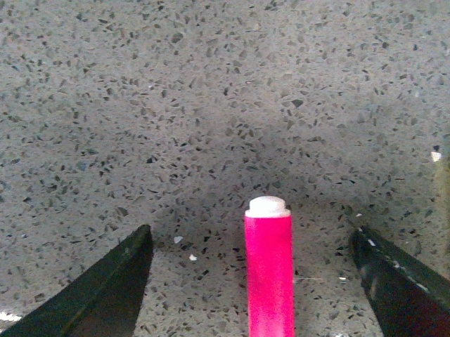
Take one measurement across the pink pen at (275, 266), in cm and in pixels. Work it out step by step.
Physical size: about 1.4 cm
Endpoints: (247, 267), (292, 266)
Size in pixels = sqrt((292 - 247)^2 + (267 - 266)^2) = 45 px
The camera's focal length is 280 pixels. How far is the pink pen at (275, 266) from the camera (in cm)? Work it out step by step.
Depth = focal length * physical size / size in pixels = 280 * 1.4 / 45 = 8.7 cm
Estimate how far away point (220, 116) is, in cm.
10.3
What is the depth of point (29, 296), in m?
0.11
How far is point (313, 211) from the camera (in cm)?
10.1
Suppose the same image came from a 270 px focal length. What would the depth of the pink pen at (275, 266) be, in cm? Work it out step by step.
Depth = focal length * physical size / size in pixels = 270 * 1.4 / 45 = 8.4 cm
